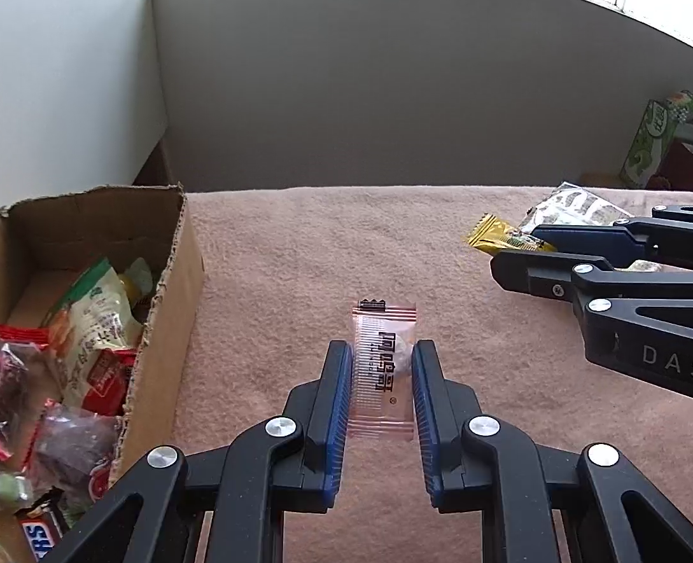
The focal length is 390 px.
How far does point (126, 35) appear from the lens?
1.459 feet

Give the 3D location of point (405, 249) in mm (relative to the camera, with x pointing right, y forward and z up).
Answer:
(41, 271, 22)

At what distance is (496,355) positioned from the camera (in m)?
0.214

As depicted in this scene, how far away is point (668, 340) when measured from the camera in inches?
2.80

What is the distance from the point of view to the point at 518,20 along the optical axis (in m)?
0.568

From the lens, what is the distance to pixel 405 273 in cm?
25.6

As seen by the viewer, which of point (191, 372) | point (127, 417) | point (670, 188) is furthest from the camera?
point (670, 188)

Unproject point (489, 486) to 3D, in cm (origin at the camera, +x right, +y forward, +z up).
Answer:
(2.8, 6.8, -4.3)

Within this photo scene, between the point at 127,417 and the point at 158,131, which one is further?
the point at 158,131

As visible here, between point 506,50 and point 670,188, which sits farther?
point 670,188

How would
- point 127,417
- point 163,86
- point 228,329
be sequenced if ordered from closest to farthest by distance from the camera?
point 127,417, point 228,329, point 163,86

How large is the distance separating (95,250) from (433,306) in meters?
0.232

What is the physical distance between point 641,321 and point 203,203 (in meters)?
0.298

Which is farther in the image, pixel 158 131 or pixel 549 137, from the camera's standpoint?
pixel 549 137

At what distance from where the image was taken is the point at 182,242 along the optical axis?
0.616 ft

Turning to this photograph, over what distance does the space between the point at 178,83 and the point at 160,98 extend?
4.5 cm

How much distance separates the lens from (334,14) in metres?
0.561

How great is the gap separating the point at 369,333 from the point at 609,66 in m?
0.901

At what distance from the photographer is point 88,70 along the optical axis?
37.0 cm

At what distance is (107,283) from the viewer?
201mm

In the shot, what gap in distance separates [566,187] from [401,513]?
263 mm

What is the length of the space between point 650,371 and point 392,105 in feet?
2.358

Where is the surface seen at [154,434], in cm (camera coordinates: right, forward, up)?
(-8.3, 14.5, -6.6)
